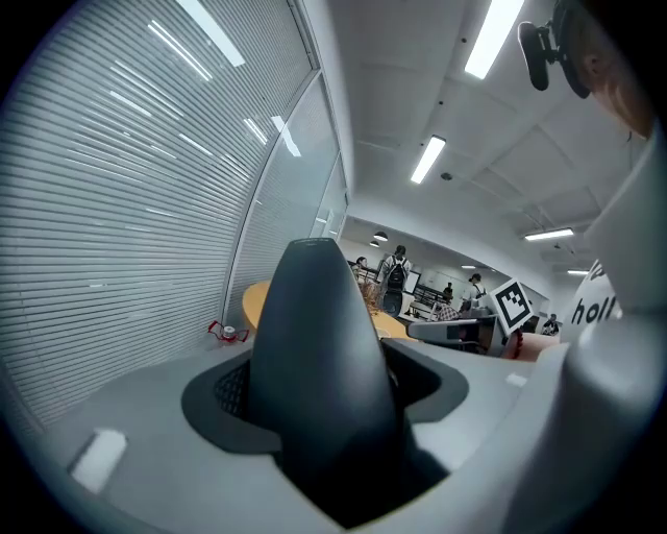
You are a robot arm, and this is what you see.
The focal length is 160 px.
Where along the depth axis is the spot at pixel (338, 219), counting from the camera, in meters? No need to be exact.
roughly 3.18 meters
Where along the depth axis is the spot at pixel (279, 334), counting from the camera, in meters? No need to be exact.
roughly 0.09 meters
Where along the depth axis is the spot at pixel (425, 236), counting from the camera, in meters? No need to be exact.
roughly 3.61 meters
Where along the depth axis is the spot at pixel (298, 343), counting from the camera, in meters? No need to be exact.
roughly 0.09 meters
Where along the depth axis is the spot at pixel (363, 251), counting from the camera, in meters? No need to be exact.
roughly 5.01 meters
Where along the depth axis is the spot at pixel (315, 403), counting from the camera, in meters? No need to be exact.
roughly 0.07 meters
